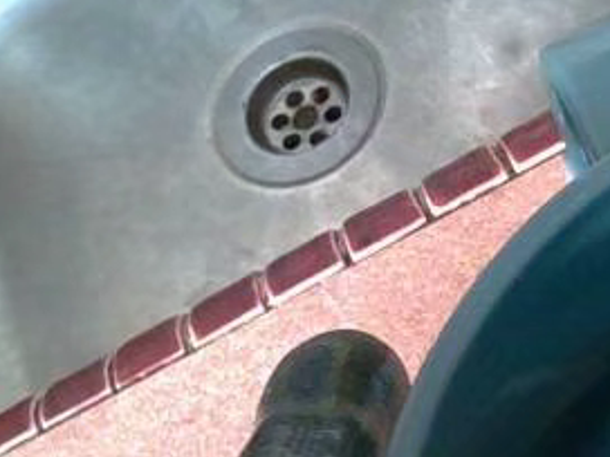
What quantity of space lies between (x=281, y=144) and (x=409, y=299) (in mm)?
244

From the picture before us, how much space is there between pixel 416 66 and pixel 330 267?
0.752 feet

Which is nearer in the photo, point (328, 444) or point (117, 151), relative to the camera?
point (328, 444)

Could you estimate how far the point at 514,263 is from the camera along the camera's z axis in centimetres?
7.3

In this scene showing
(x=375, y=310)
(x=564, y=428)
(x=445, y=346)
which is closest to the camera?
(x=445, y=346)

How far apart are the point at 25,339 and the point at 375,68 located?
197mm

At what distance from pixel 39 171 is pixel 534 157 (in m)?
0.325

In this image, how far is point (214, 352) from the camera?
0.201 m

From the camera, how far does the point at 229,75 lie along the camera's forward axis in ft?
1.466

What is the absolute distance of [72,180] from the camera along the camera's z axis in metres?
0.455

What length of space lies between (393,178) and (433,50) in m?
0.063

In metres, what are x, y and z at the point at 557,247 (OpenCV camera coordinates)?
(0.021, 0.001, 0.075)

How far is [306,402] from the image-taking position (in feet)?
0.271

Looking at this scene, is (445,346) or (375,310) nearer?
(445,346)

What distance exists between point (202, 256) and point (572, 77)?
32.5 centimetres

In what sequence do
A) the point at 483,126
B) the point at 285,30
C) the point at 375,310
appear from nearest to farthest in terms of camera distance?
the point at 375,310
the point at 483,126
the point at 285,30

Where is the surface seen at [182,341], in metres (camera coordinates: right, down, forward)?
(-0.027, 0.026, 0.208)

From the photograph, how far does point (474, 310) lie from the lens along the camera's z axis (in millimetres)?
72

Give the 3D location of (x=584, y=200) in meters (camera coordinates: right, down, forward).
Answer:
(0.023, -0.002, 0.073)

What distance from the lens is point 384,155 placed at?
1.305 ft

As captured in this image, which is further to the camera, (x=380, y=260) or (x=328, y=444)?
(x=380, y=260)

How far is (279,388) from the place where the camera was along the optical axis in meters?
0.088

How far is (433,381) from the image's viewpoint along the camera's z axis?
7.0 centimetres
